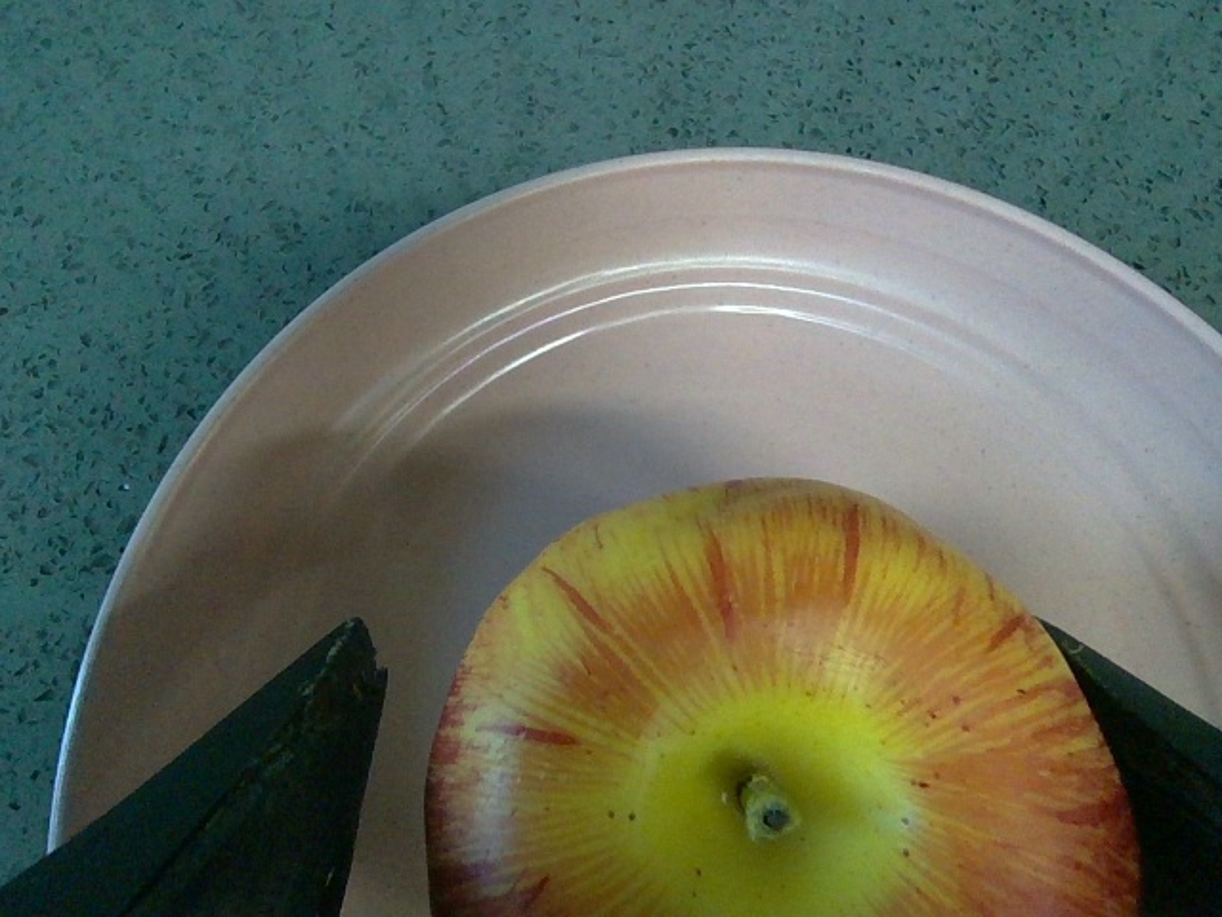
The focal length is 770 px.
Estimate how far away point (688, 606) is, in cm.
7.2
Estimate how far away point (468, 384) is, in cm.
14.1
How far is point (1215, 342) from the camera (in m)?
0.126
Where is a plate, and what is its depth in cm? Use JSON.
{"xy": [617, 333], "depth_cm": 14.7}
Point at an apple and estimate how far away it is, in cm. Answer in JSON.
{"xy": [749, 698], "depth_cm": 7.0}
